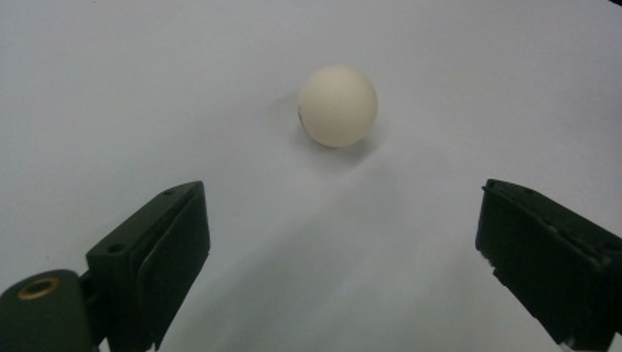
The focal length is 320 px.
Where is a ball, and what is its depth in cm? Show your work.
Position in the image: (339, 106)
Opposite edges: (338, 65), (338, 147)
Apparent size = 147 - 65 = 82 px
Actual size ≈ 3.9 cm
Distance = focal length * actual size / apparent size = 320 * 3.9 / 82 = 15.2 cm
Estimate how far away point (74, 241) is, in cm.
12.9
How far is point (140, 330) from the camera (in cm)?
6.2
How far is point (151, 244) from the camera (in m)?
0.06
